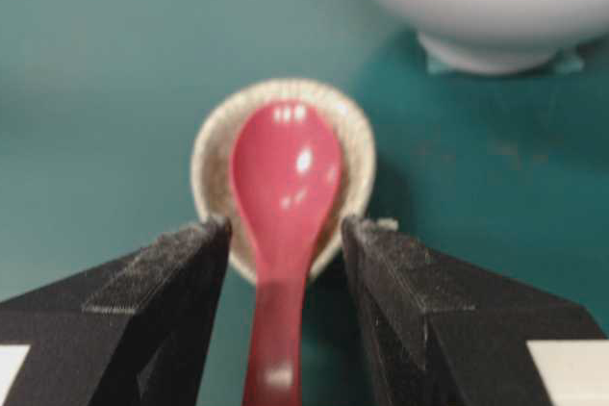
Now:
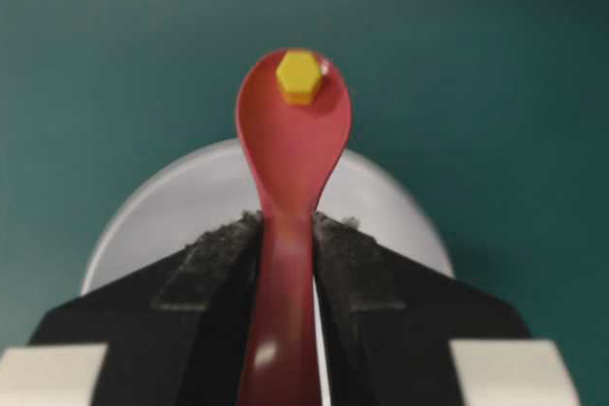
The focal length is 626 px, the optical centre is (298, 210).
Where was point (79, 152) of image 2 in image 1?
out of view
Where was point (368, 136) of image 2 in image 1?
out of view
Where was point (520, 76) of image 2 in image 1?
out of view
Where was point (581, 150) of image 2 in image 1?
out of view
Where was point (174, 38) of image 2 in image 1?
out of view
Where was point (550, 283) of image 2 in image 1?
out of view
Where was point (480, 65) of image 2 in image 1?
out of view
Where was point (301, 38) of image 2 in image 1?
out of view
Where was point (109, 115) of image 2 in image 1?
out of view
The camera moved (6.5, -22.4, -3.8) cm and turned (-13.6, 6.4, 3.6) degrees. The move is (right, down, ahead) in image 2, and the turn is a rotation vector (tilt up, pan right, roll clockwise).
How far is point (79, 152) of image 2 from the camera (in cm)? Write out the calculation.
Match in image 1: out of view, so can't triangulate
Estimated depth ≈ 35.8 cm
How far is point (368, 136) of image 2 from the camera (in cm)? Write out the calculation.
Match in image 1: out of view, so can't triangulate
Estimated depth ≈ 36.3 cm
